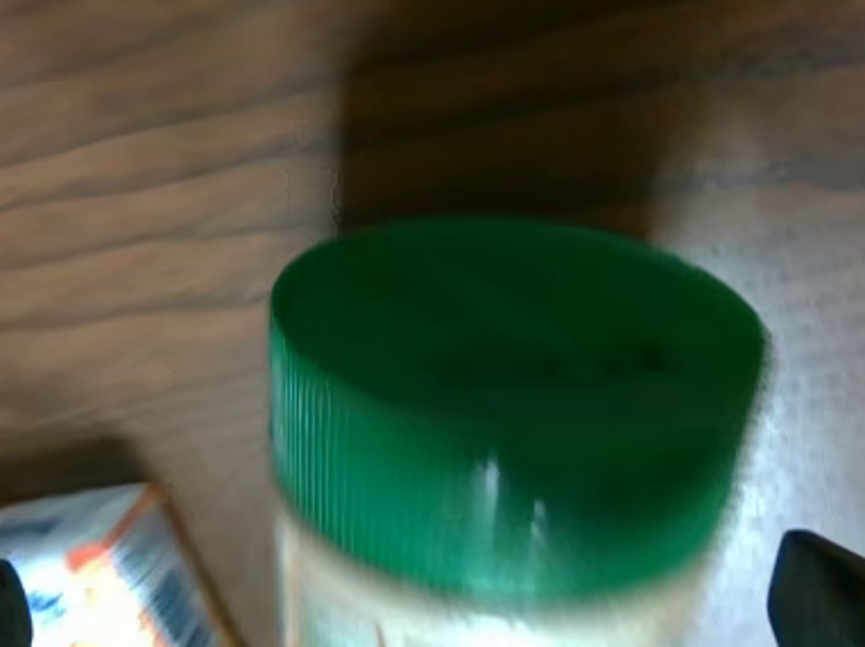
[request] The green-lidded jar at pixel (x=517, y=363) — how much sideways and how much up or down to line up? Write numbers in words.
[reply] right: two centimetres, up: three centimetres
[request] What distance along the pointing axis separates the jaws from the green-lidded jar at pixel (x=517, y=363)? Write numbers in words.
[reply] one centimetre
